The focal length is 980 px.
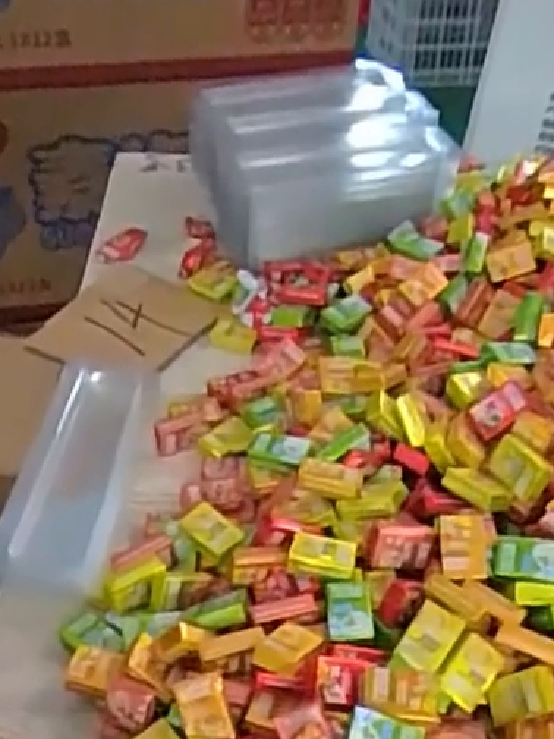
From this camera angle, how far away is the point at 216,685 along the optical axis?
1.117 feet

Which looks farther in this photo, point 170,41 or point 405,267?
point 170,41

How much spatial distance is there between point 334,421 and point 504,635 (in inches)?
5.08

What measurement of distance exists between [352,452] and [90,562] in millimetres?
122

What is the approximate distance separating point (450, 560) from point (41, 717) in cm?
17.0

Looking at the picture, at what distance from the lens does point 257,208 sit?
0.581 metres

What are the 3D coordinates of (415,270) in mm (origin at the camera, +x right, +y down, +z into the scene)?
(76, -53, 542)

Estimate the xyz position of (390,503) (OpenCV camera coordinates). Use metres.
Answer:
(0.048, 0.056, 0.407)

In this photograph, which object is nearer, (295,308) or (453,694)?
(453,694)

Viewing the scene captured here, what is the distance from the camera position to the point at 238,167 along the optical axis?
594 mm

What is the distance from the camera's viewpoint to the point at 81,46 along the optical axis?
102.1cm

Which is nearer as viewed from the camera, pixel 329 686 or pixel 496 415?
pixel 329 686

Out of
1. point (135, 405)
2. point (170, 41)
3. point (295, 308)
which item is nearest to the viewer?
point (135, 405)

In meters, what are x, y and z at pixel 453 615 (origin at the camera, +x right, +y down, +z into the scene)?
(0.066, 0.092, 0.360)

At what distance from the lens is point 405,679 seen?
1.094 feet

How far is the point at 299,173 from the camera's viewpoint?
60.3 cm

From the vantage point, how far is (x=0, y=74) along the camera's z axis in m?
1.007

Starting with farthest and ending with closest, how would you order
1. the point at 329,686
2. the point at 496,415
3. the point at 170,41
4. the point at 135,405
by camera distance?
the point at 170,41 → the point at 135,405 → the point at 496,415 → the point at 329,686

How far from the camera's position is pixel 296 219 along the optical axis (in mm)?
591

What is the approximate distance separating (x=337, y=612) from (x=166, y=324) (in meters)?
0.241

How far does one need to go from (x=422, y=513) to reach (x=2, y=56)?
773mm

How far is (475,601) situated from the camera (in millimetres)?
361

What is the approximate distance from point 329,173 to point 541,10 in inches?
17.02
